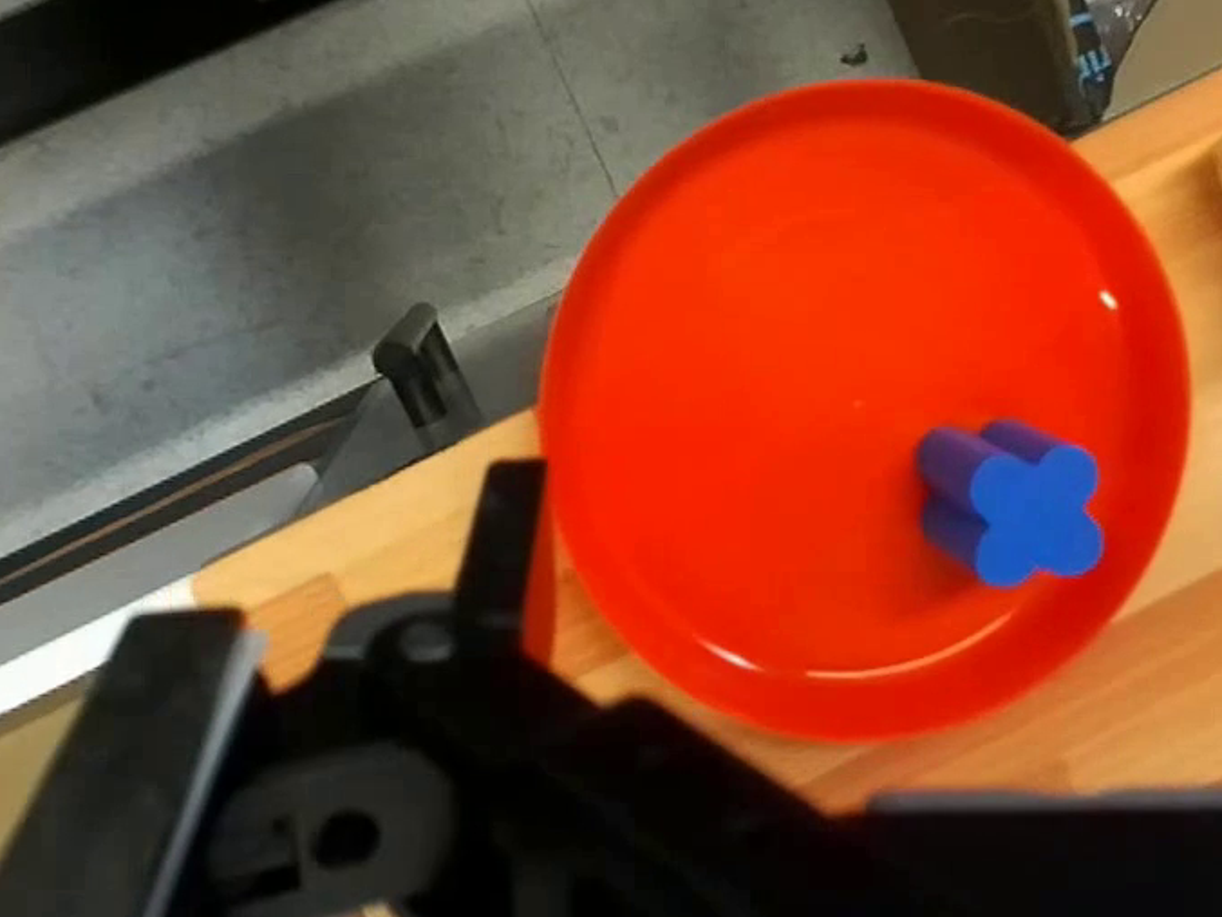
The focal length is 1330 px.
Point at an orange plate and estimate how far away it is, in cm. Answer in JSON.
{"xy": [864, 275], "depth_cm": 37.8}
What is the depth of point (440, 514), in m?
0.37
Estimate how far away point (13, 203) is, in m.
0.92
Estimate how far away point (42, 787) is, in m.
0.09
